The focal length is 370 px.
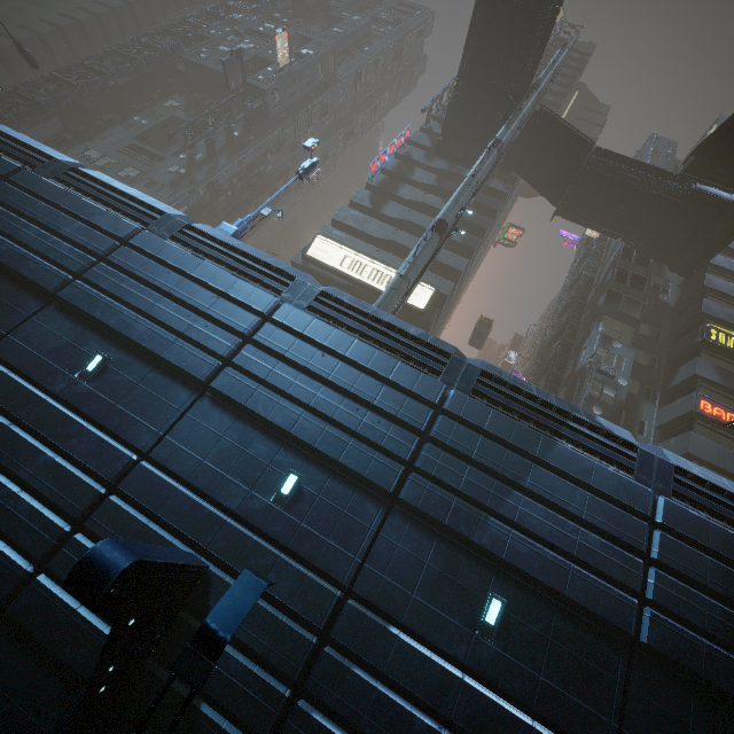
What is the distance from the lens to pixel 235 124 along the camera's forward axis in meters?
41.7

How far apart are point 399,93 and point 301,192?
2959cm

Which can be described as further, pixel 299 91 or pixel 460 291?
pixel 299 91

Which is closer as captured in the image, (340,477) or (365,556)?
(365,556)

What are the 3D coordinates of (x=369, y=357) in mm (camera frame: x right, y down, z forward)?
(86, -294, 11055)

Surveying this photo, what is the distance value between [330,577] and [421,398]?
16.7ft

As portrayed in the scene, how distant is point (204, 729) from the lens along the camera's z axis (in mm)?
6781

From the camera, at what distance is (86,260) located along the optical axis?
12.1m

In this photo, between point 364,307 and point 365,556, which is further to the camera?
point 364,307

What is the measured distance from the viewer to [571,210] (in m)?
30.5

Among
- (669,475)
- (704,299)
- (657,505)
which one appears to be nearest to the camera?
(657,505)

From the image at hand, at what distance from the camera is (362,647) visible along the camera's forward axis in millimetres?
7570

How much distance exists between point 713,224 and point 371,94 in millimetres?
53500

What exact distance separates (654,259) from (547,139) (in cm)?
1319

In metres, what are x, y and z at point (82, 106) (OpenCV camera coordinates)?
(-30.38, -27.82, 39.12)

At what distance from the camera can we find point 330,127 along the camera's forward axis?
53906mm

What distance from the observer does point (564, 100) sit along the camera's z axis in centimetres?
4672

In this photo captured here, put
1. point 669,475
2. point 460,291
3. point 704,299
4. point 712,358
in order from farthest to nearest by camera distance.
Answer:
point 460,291, point 704,299, point 712,358, point 669,475

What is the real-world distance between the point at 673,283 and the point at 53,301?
139 feet

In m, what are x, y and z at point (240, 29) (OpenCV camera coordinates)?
(-16.36, -43.60, 47.38)

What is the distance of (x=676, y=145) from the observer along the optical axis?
41.0 metres

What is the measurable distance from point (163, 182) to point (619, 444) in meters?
42.3

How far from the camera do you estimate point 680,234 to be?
2792 centimetres
